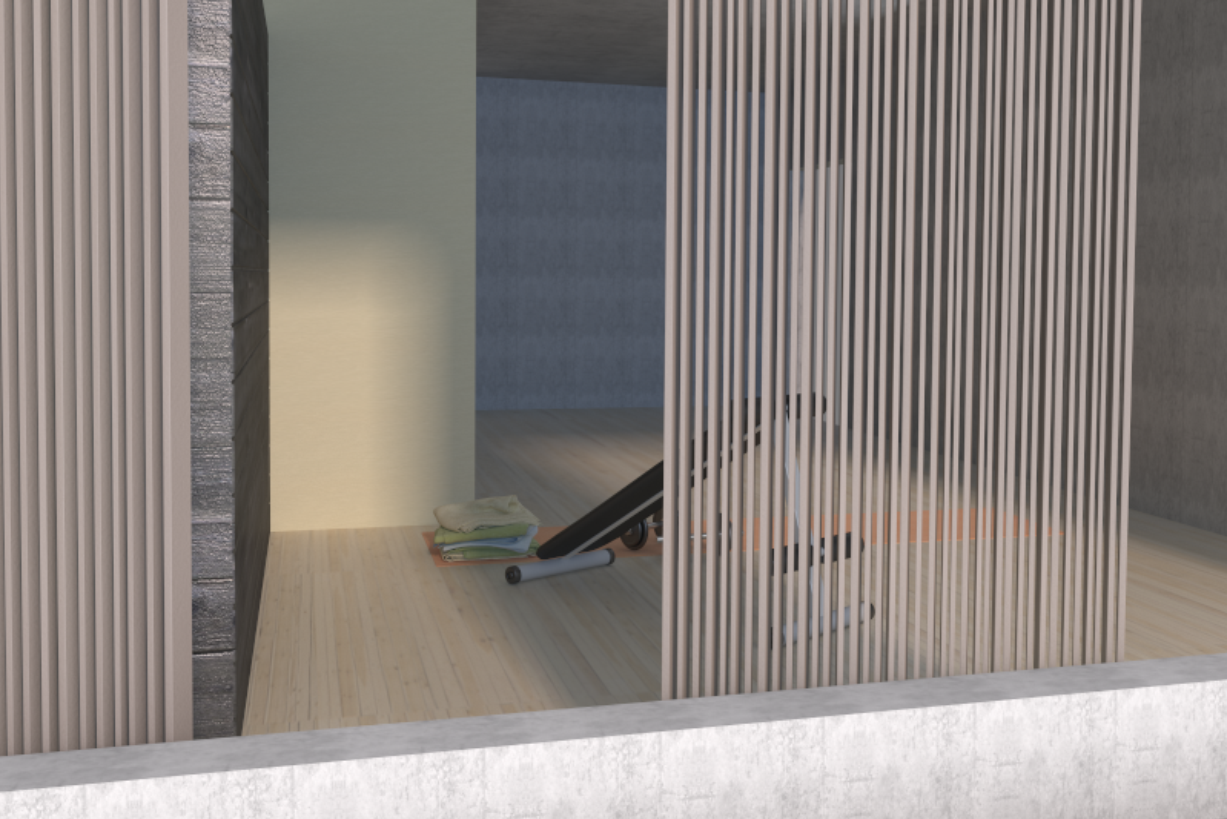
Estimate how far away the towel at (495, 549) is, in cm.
554.8
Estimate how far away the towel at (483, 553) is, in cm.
555.1
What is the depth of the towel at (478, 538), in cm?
552.4
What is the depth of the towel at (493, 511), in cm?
552.8
